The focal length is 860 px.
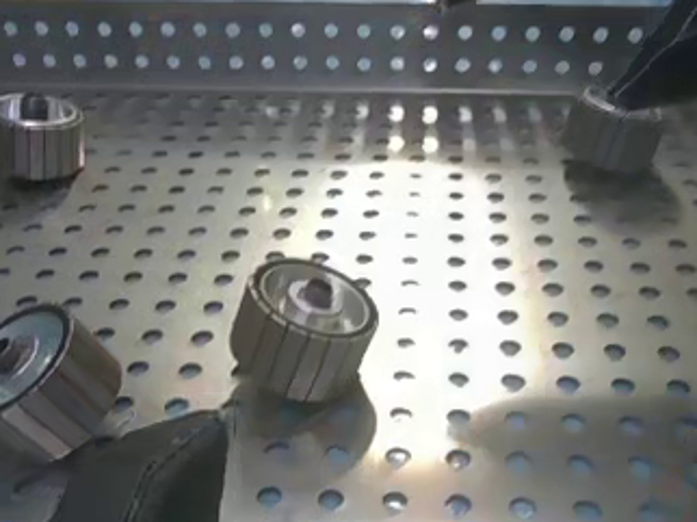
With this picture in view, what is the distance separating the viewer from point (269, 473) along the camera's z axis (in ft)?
0.656

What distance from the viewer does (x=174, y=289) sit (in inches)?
10.54

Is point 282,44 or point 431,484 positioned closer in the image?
point 431,484

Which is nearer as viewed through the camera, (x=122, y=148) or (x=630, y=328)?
(x=630, y=328)

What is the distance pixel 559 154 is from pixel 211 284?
0.494 ft

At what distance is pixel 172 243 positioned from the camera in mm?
290

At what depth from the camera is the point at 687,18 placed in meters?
0.181

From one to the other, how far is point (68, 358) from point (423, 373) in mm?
92

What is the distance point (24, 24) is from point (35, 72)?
21 millimetres

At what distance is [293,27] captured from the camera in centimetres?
39.2

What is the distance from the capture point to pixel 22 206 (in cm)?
31.7

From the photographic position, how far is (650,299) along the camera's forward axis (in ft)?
0.844

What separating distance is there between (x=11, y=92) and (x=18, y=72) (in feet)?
0.034

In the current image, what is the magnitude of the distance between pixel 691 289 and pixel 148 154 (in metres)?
0.211

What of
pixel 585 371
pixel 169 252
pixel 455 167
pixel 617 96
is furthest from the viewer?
pixel 455 167

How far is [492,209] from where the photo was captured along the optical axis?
303 mm

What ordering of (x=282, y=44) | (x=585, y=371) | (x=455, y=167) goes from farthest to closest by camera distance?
1. (x=282, y=44)
2. (x=455, y=167)
3. (x=585, y=371)

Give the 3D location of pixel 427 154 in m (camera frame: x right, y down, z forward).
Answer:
(0.031, -0.041, 0.341)

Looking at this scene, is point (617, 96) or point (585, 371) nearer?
point (617, 96)

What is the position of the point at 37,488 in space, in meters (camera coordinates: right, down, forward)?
(-0.074, 0.054, 0.198)

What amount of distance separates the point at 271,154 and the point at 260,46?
0.241ft

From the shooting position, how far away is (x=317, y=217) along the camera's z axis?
0.302m

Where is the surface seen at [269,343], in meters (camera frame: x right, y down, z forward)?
(-0.019, 0.021, 0.209)
